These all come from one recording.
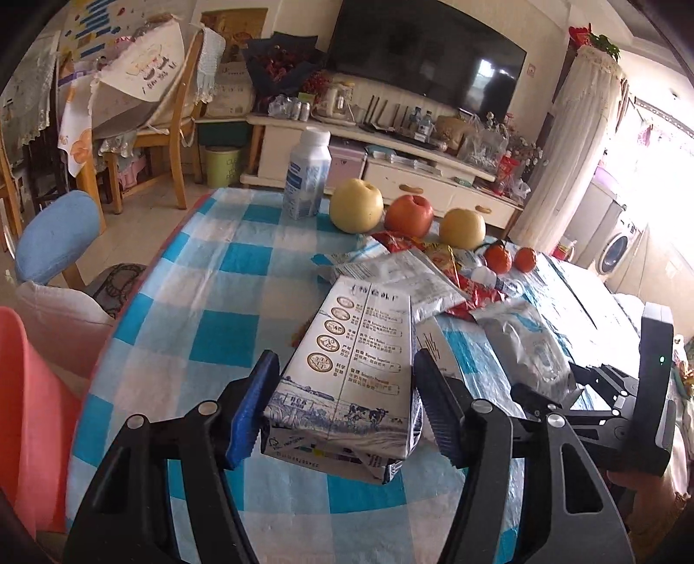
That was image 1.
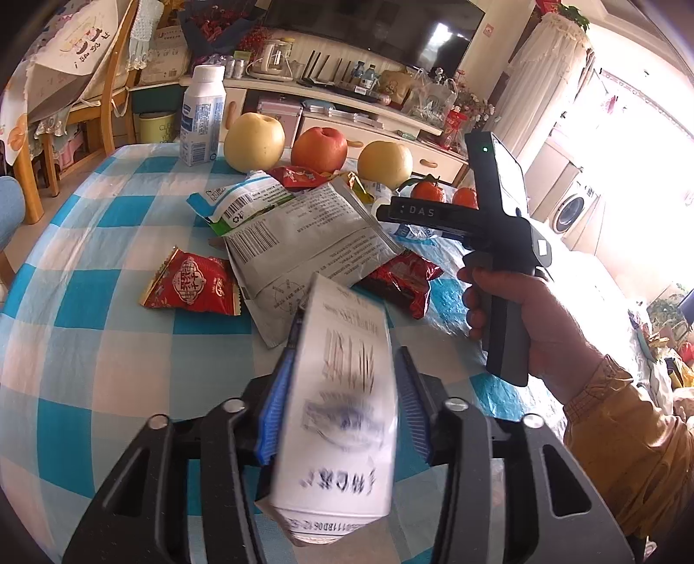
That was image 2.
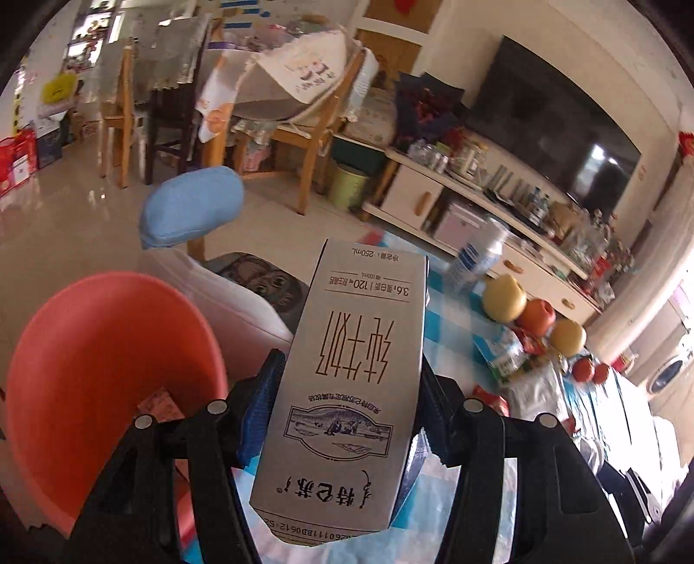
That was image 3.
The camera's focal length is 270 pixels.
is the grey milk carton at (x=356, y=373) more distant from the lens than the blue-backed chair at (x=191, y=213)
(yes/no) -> No.
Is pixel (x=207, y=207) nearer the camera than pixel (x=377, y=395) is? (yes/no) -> No.
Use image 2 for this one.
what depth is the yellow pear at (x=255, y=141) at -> The depth is 26.2 centimetres.
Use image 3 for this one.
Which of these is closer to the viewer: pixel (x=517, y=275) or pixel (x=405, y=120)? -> The nearer one is pixel (x=405, y=120).
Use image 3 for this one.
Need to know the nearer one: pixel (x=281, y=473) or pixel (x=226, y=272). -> It's pixel (x=281, y=473).
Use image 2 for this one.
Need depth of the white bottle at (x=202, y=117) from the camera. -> Depth: 23.8 centimetres.
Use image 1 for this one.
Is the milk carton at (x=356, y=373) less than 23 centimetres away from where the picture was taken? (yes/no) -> Yes.
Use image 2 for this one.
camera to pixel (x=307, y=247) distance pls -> I'd say 19.7 centimetres.
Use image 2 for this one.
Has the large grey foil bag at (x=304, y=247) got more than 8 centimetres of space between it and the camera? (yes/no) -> Yes.
